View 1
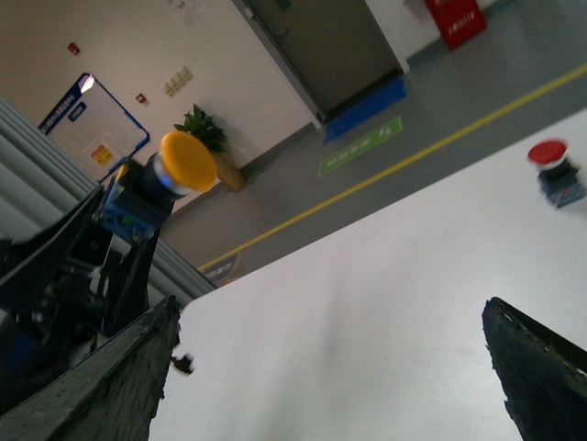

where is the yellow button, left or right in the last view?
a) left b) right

a)

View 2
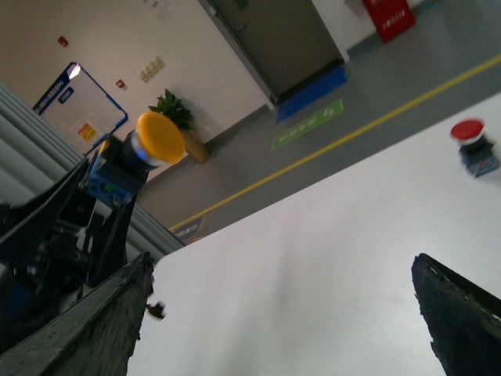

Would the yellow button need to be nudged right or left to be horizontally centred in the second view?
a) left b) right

b)

